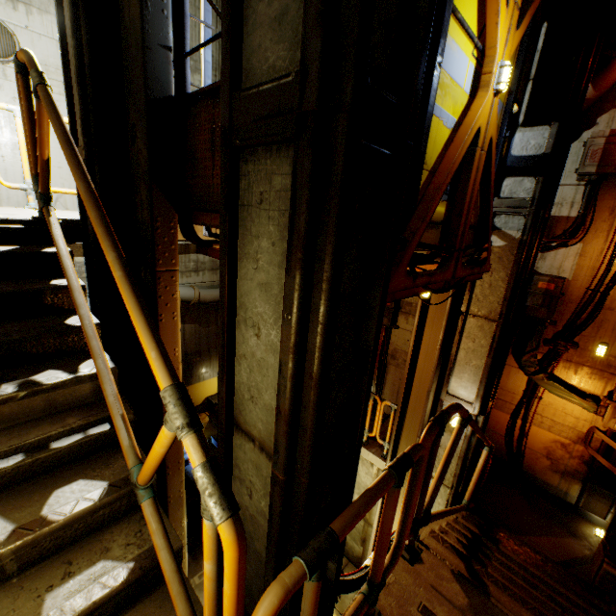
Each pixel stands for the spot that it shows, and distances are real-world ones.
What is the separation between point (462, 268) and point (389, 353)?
592 cm

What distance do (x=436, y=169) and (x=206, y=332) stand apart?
10.9 m

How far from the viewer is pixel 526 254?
4027mm

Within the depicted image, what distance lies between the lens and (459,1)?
2.06 m

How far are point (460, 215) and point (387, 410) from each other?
743 cm

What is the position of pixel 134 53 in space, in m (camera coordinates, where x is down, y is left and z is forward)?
(-2.25, 1.53, 2.72)

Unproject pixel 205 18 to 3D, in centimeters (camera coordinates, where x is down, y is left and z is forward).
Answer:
(-335, 119, 356)

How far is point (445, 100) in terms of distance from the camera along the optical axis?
2.26 metres

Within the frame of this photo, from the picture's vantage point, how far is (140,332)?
134 centimetres

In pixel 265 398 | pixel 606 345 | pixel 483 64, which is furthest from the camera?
pixel 606 345

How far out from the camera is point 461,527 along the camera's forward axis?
3.94m

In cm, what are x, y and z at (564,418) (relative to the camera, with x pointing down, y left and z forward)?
(218, -507, 609)

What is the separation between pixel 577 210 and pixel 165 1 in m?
6.76

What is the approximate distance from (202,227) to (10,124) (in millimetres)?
6219

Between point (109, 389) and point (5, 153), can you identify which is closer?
point (109, 389)

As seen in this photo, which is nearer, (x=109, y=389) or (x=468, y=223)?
(x=109, y=389)

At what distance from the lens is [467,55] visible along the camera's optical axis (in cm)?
232

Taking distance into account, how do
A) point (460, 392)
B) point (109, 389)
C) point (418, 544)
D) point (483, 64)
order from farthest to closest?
point (460, 392), point (418, 544), point (483, 64), point (109, 389)

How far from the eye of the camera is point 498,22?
222cm

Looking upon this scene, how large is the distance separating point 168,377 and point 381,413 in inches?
253

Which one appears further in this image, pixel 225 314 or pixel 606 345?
pixel 606 345

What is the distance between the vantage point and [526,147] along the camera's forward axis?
3.85 m

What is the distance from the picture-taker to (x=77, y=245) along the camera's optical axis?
833cm
